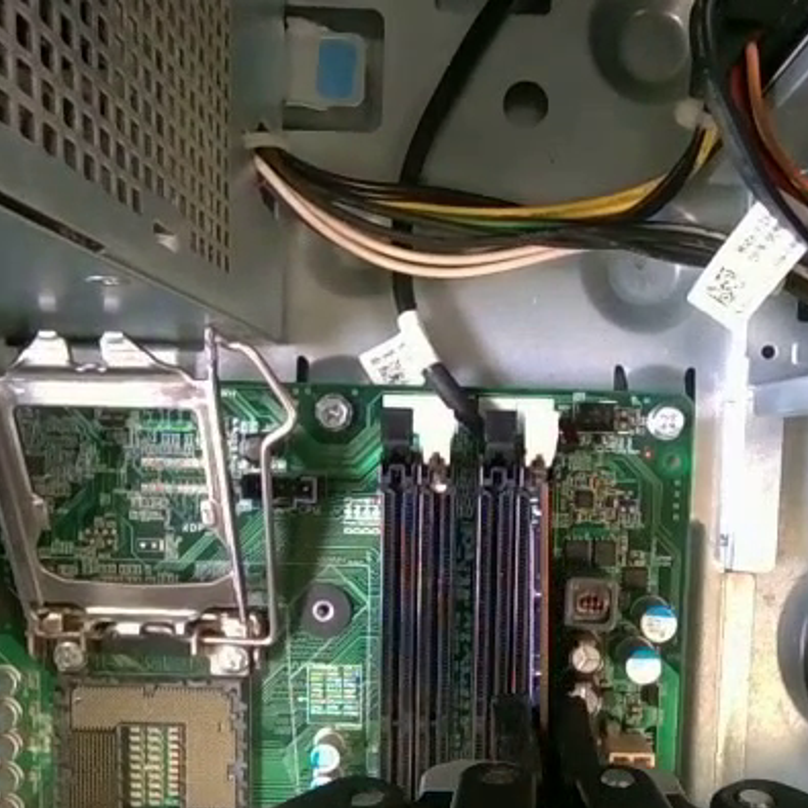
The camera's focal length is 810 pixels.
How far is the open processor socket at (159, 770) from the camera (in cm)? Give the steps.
Real span ≈ 4.0 cm
Edges: (62, 770), (244, 770)
Span in pixels = 244 − 62 = 182 px
Depth = focal length × real span / span in pixels = 810 × 4.0 / 182 = 17.8 cm
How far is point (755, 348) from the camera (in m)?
0.180
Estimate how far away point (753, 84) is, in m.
0.128
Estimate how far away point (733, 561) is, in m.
0.184
